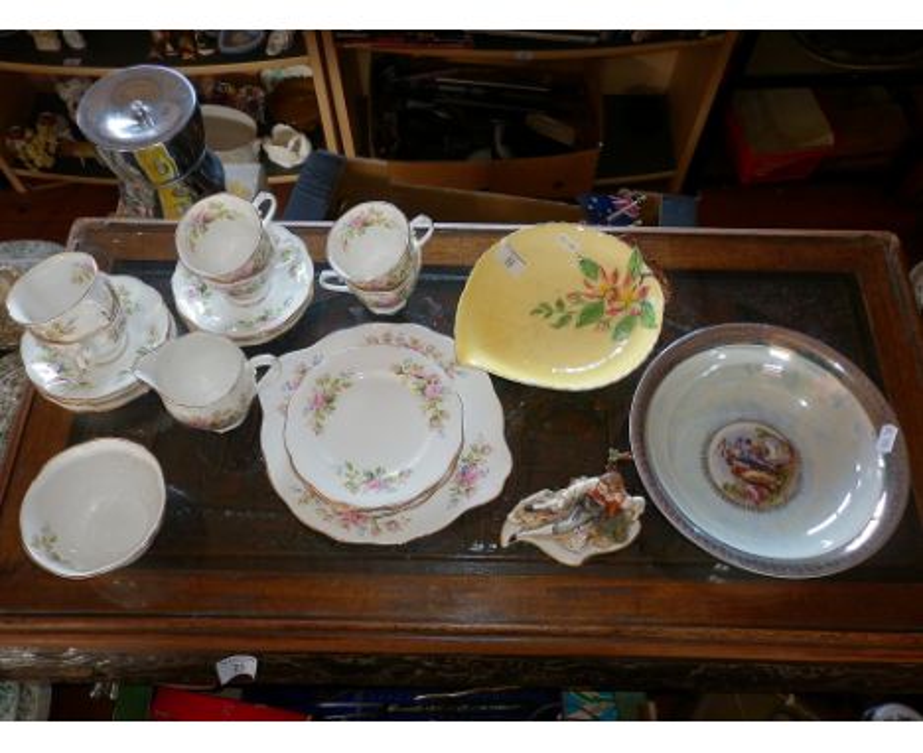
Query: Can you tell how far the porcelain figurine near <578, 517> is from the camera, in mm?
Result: 1104 millimetres.
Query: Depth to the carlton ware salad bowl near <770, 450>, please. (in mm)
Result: 1155 millimetres.
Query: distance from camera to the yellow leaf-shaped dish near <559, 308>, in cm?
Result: 121.7 centimetres.
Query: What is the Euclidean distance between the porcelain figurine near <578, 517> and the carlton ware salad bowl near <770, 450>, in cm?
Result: 19.6 centimetres.
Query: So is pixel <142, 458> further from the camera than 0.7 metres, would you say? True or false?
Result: True.
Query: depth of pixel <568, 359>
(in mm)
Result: 1196 millimetres.
